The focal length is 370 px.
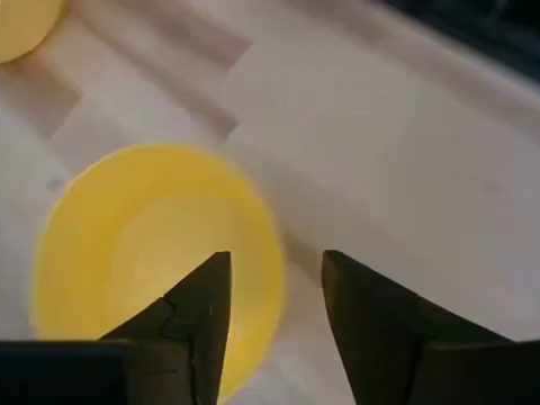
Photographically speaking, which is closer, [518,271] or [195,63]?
[518,271]

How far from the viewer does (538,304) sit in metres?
0.169

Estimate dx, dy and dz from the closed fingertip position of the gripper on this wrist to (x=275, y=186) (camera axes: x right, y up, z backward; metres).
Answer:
(-0.001, 0.029, -0.087)

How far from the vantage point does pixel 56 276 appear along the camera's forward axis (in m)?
0.169

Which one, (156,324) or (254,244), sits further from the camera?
(254,244)

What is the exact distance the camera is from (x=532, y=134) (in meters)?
0.179

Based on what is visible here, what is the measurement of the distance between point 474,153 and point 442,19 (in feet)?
0.241

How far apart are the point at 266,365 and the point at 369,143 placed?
0.407 ft

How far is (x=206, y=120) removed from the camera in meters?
0.210

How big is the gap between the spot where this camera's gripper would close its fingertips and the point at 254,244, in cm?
8.0

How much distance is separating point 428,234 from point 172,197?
0.133 m

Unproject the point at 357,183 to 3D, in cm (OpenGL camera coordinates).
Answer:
(4.4, 0.9, -18.9)

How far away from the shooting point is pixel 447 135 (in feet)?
0.609

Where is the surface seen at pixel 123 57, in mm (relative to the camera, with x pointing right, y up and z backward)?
(-94, 93, -228)

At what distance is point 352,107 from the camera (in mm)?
196

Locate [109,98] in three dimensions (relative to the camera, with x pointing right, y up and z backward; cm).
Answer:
(-10.2, 6.6, -22.5)

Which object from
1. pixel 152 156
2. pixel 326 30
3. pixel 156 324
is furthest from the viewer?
pixel 326 30

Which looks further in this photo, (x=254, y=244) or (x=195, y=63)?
(x=195, y=63)

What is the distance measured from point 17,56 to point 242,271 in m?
0.216

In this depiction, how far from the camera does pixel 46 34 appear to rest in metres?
0.237

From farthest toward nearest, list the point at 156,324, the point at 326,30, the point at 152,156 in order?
the point at 326,30 > the point at 152,156 > the point at 156,324

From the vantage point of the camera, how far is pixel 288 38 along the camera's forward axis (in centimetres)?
21.0

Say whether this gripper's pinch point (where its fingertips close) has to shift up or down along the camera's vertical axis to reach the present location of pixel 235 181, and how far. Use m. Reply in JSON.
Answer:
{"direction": "up", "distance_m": 0.029}

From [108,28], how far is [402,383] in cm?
25.9

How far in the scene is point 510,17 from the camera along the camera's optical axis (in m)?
0.190

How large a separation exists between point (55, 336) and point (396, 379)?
0.504 feet

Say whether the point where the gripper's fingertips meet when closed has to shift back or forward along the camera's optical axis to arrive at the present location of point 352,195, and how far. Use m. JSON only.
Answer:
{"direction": "forward", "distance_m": 0.079}
